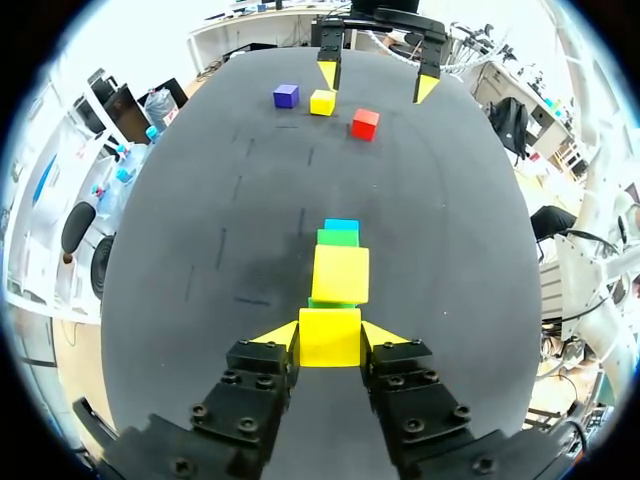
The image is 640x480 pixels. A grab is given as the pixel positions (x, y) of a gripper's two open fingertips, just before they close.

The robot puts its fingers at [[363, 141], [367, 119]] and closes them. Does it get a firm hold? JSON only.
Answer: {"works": true}

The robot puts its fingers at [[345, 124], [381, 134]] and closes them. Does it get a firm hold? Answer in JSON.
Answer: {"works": true}

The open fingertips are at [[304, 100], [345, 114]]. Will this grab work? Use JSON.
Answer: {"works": true}

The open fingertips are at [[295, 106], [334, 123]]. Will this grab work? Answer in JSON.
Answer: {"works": false, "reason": "slips"}

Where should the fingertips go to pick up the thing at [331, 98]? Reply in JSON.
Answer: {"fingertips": [[306, 104], [340, 110]]}

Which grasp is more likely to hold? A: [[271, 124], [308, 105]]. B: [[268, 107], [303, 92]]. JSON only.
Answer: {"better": "B", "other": "misses"}

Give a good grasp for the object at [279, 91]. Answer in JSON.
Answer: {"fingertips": [[269, 97], [308, 102]]}

